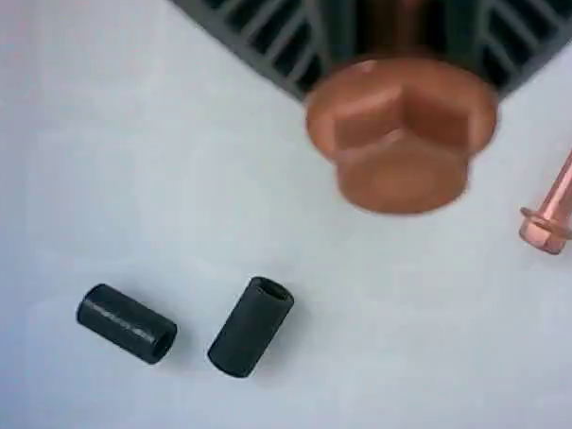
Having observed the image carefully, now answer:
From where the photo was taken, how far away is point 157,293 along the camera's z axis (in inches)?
11.89

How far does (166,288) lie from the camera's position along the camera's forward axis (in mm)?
304

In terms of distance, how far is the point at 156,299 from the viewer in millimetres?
301

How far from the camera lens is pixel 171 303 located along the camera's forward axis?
0.993 ft
